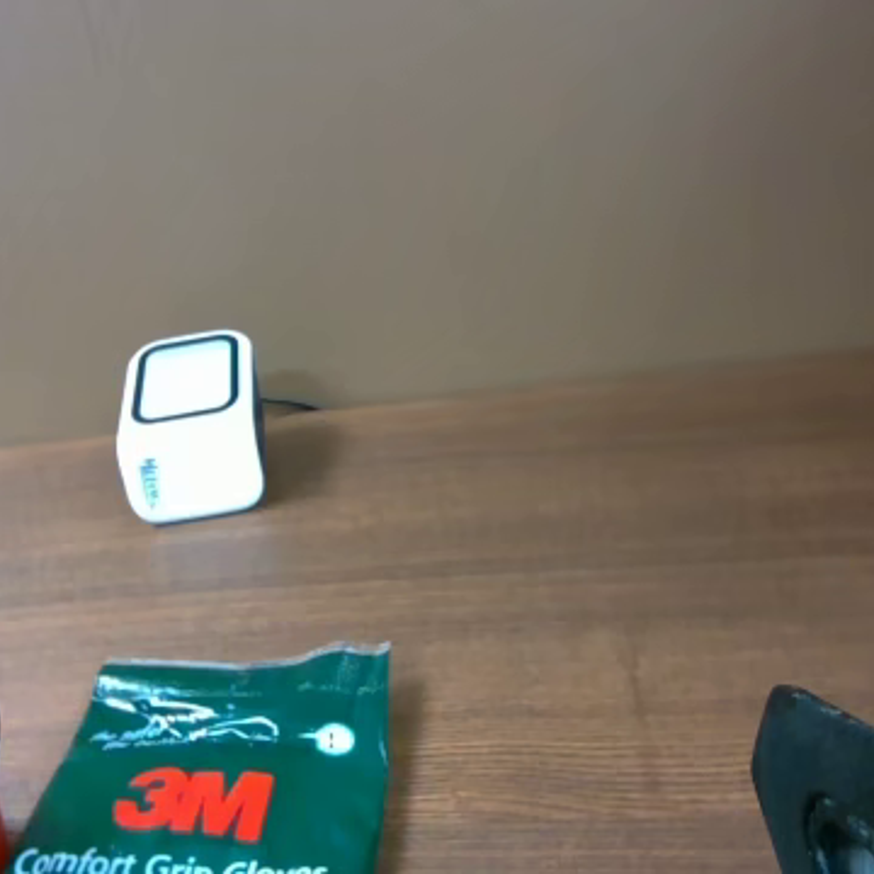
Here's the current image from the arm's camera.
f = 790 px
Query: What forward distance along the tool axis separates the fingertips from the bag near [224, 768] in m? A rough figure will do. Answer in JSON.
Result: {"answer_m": 0.15}
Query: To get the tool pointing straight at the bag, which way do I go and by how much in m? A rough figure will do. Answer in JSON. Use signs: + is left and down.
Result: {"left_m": 0.06, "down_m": 0.17}
